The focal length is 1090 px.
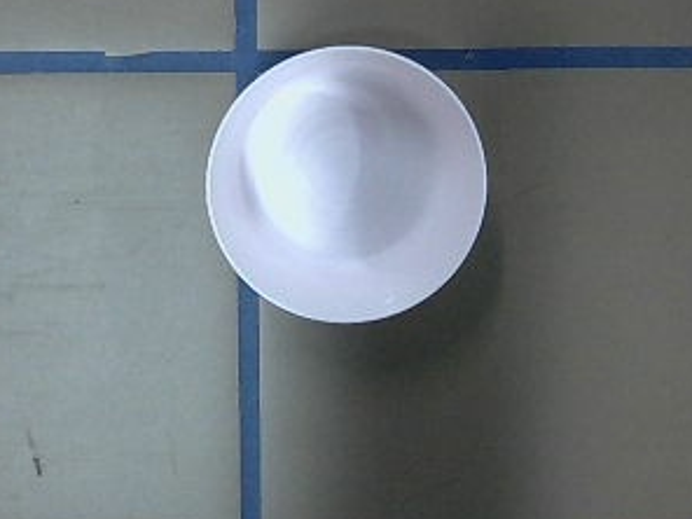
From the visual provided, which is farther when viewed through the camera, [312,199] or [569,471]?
[569,471]

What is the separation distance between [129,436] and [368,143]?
0.604 ft

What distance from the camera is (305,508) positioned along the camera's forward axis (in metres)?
0.554

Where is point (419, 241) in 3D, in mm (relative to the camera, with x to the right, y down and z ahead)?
(33, -8, 496)

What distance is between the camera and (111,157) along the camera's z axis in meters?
0.500

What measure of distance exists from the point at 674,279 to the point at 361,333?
152mm

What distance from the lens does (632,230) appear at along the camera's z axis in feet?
1.707

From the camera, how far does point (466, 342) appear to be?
0.533 metres

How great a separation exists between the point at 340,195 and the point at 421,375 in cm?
9.9

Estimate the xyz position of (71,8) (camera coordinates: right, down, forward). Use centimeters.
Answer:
(-12.3, -11.3, 48.1)

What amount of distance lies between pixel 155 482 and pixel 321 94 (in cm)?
20.8

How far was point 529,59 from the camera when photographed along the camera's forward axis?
496 mm

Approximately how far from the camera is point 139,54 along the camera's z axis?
1.602 feet

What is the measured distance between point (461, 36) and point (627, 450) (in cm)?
22.1

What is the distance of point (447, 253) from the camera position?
479 millimetres

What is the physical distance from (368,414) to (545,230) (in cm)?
12.4

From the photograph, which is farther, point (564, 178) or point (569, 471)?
point (569, 471)

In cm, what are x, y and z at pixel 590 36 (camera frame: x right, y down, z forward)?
(11.1, -10.2, 49.4)

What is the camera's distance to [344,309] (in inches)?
18.95

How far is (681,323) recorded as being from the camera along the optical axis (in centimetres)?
53.5

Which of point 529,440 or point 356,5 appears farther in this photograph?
point 529,440
